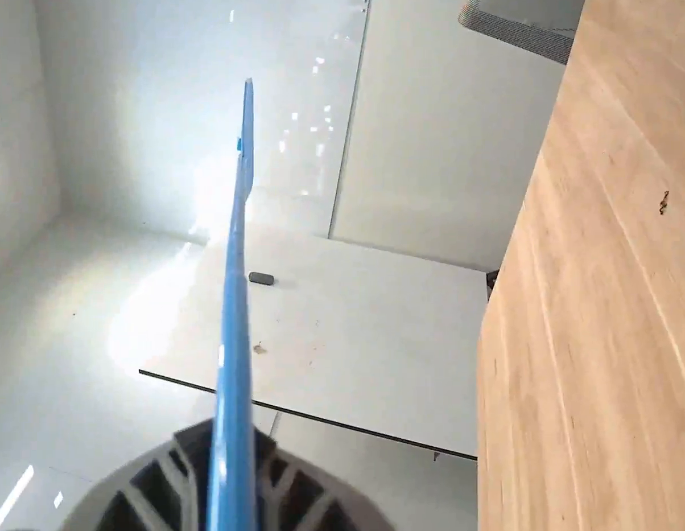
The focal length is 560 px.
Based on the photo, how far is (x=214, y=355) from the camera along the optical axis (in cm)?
227.9

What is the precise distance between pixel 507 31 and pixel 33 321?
99.93 inches

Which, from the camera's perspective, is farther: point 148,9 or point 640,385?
point 148,9

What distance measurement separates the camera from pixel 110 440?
2184 mm

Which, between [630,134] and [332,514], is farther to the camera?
[630,134]

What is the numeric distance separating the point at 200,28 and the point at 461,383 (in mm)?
2121

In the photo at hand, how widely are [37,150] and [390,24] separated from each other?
211.1 cm

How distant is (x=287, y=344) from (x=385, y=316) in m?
0.531

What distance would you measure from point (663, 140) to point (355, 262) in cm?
245.2

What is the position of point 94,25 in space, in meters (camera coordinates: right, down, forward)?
(-1.290, -1.314, 2.759)

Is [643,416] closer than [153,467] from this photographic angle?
No

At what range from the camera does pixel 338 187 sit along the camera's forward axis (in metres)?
3.131

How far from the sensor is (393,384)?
238.0 cm

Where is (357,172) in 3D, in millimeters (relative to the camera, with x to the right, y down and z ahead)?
(93, -511, 3073)

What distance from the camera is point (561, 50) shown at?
1.175 metres

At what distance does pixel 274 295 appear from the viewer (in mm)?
2679

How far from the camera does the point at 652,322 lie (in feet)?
1.701

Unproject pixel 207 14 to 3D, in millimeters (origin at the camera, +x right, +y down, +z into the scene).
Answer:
(-643, -1270, 2689)

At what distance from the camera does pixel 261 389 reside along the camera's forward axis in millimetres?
2211

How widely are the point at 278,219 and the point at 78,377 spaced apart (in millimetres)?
1462

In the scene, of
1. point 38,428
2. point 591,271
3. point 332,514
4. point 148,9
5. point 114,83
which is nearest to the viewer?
point 332,514

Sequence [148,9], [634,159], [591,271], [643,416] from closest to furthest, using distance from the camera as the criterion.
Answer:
[643,416] < [634,159] < [591,271] < [148,9]

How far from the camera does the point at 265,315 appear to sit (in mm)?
2550
